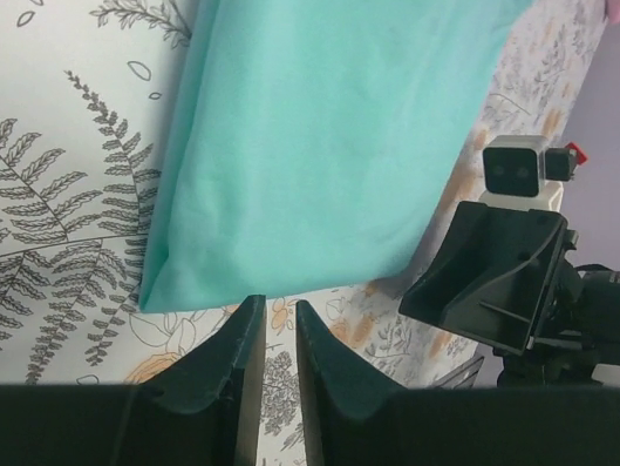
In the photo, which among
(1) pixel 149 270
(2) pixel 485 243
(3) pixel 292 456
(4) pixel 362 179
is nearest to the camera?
(1) pixel 149 270

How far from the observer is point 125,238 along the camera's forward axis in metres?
0.15

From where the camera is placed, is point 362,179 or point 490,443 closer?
point 490,443

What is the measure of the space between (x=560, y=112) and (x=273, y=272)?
1.864 ft

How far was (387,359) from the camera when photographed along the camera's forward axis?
0.41 m

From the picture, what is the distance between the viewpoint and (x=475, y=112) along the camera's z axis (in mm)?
311

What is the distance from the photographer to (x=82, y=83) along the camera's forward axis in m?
0.13

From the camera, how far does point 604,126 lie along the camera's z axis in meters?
0.68

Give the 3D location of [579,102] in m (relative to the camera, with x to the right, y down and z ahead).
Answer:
(0.390, -0.188, 0.694)

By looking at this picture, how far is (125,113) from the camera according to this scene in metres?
0.14

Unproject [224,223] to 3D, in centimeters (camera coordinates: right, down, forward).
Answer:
(-3.0, -0.3, 16.0)

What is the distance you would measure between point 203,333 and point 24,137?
4.43 inches

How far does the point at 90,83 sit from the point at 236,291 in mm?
94

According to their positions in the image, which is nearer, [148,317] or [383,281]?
[148,317]

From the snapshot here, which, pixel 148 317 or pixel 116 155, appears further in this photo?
pixel 148 317

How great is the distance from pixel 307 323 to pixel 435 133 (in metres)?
0.20

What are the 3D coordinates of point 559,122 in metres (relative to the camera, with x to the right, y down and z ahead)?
(0.333, -0.147, 0.638)

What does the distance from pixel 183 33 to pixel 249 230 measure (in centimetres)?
7.0

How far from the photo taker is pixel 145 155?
0.15 meters

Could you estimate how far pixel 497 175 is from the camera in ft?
1.20

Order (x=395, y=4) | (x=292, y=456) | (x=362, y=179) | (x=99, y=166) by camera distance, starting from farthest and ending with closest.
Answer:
(x=292, y=456) → (x=362, y=179) → (x=395, y=4) → (x=99, y=166)

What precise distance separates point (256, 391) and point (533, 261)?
26.0 centimetres

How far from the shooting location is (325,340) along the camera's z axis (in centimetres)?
10.2
